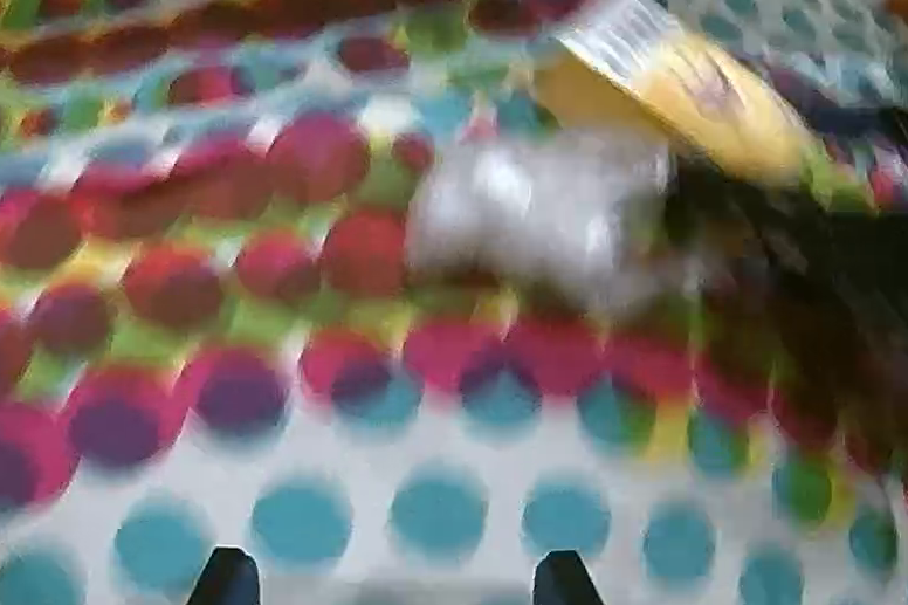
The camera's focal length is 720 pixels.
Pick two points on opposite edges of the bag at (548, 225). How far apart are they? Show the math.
True size ≈ 7.2 cm
Opposite edges: (407, 225), (659, 225)
Size in pixels = 659 - 407 = 252 px
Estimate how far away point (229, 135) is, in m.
0.207
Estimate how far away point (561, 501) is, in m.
0.183
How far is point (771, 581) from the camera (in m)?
0.180
